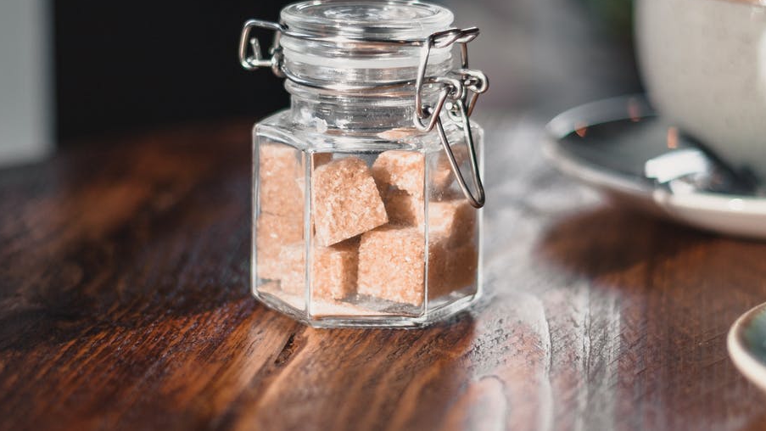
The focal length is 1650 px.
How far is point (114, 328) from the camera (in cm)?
43.9
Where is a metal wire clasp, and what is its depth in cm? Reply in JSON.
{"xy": [452, 102], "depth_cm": 44.7}
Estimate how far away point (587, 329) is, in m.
0.44
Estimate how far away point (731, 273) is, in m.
0.49
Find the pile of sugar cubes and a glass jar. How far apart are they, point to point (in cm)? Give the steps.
Pile of sugar cubes: at (364, 226), depth ~ 43.1 cm
Glass jar: at (367, 164), depth ~ 43.5 cm
Offset in the image plane ~ 1.6 cm
Depth offset = 43.5 - 43.1 = 0.4 cm
Distance = sqrt(offset in the image plane**2 + depth offset**2) = sqrt(1.6**2 + 0.4**2) = 1.6 cm
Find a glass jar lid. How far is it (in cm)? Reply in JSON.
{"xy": [366, 19], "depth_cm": 43.6}
